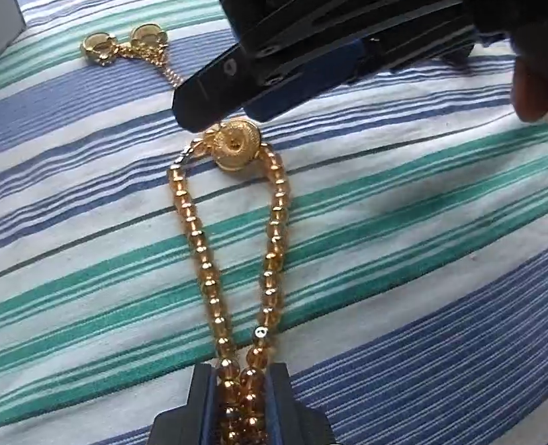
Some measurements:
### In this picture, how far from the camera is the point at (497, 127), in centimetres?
19.9 centimetres

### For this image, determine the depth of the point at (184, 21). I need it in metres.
0.247 metres

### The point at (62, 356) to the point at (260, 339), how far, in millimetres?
70 millimetres

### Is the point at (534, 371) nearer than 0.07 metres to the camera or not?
no

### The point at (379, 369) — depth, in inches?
5.0 inches

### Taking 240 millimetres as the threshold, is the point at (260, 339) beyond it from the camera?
no

